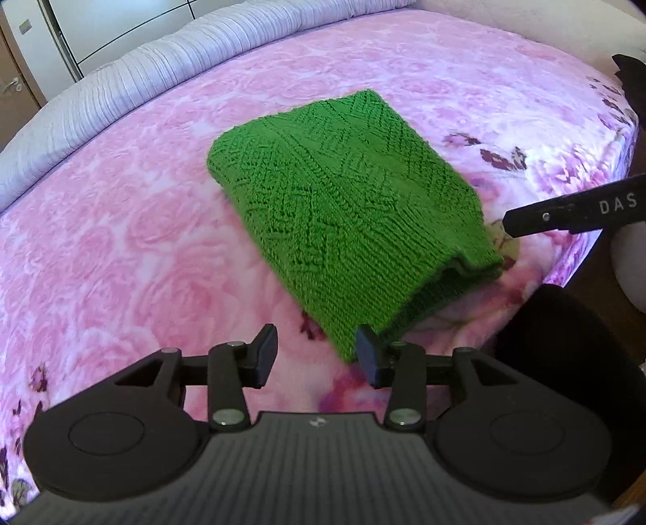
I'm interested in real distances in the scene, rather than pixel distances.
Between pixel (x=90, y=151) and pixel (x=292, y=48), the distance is 60.2 centimetres.
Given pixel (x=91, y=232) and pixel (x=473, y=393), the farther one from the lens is pixel (x=91, y=232).
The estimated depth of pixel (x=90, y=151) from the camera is 57.7 centimetres.
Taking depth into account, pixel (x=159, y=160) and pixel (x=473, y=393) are 52.9 centimetres apart.
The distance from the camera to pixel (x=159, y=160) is 44.4 centimetres.
